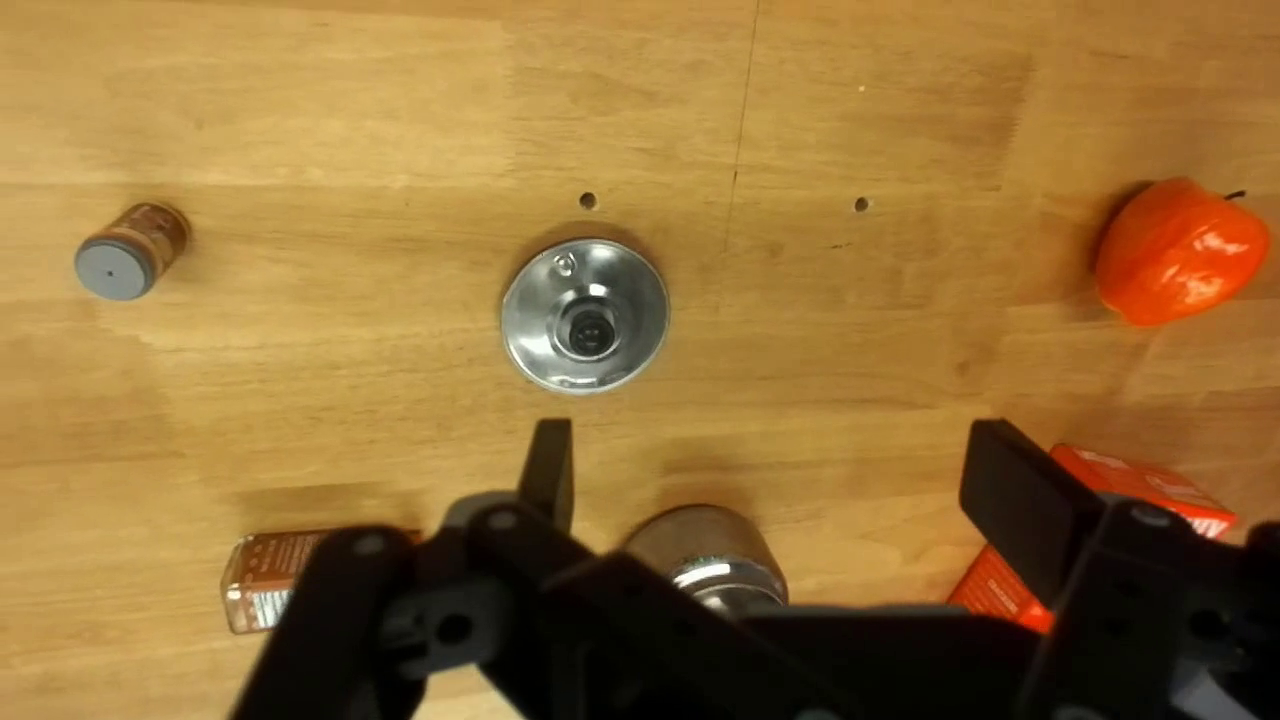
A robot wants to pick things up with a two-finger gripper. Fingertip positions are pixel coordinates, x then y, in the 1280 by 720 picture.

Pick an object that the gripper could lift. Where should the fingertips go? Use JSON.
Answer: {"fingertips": [[84, 204], [191, 284]]}

